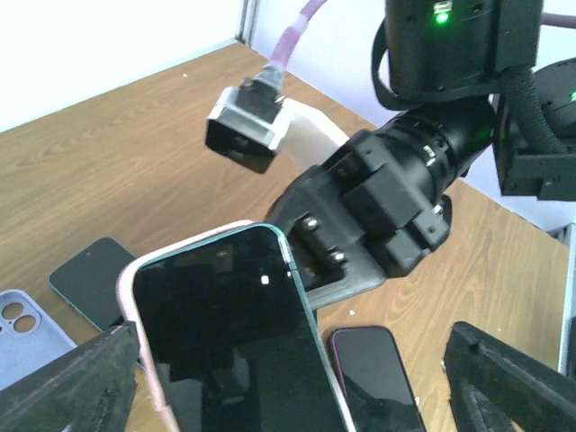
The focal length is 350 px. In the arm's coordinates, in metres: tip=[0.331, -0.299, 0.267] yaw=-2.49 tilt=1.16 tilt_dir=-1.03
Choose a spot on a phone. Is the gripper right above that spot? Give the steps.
Phone: pixel (235, 359)
Where the gripper would land: (246, 408)
Offset right in the picture: about -0.008 m
Offset up in the picture: about 0.017 m
Picture right, in the arm's axes = (cos(yaw), sin(yaw)) = (cos(-2.49), sin(-2.49)) = (-0.795, -0.606)
Picture up, in the arm's axes = (-sin(yaw), cos(yaw)) = (0.606, -0.795)
Move = offset right * picture right + offset up * picture up = -0.008 * (-0.795, -0.606) + 0.017 * (0.606, -0.795) = (0.017, -0.009) m
Goal = tip + move = (0.331, -0.299) + (0.017, -0.009) = (0.348, -0.308) m
Length of the move = sqrt(0.017^2 + (-0.009)^2) = 0.019 m
Lined up (within 0.02 m)? 0.019 < 0.02, so yes
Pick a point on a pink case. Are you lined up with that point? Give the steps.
Pink case: pixel (124, 294)
Where the gripper would land: (246, 408)
Offset right in the picture: about -0.057 m
Offset up in the picture: about 0.033 m
Picture right, in the arm's axes = (cos(yaw), sin(yaw)) = (cos(-2.49), sin(-2.49)) = (-0.795, -0.606)
Picture up, in the arm's axes = (-sin(yaw), cos(yaw)) = (0.606, -0.795)
Move = offset right * picture right + offset up * picture up = -0.057 * (-0.795, -0.606) + 0.033 * (0.606, -0.795) = (0.065, 0.008) m
Goal = tip + move = (0.331, -0.299) + (0.065, 0.008) = (0.396, -0.291) m
Length of the move = sqrt(0.065^2 + 0.008^2) = 0.065 m
Lined up (within 0.02 m)? 0.065 >= 0.02, so no
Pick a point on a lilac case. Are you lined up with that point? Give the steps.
Lilac case: pixel (27, 351)
Where the gripper would land: (246, 408)
Offset right in the picture: about -0.164 m
Offset up in the picture: about 0.070 m
Picture right, in the arm's axes = (cos(yaw), sin(yaw)) = (cos(-2.49), sin(-2.49)) = (-0.795, -0.606)
Picture up, in the arm's axes = (-sin(yaw), cos(yaw)) = (0.606, -0.795)
Move = offset right * picture right + offset up * picture up = -0.164 * (-0.795, -0.606) + 0.070 * (0.606, -0.795) = (0.173, 0.044) m
Goal = tip + move = (0.331, -0.299) + (0.173, 0.044) = (0.504, -0.255) m
Length of the move = sqrt(0.173^2 + 0.044^2) = 0.179 m
Lined up (within 0.02 m)? 0.179 >= 0.02, so no
